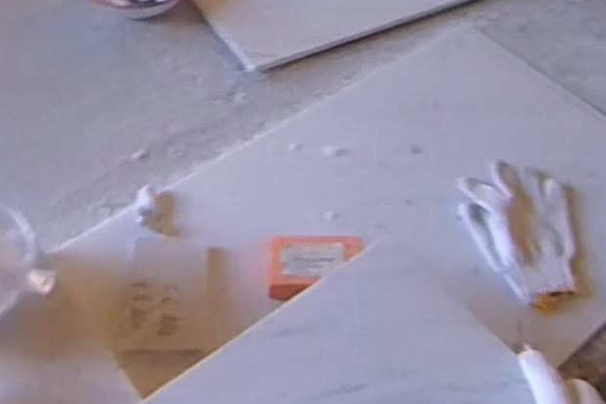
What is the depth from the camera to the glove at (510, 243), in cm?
79.8
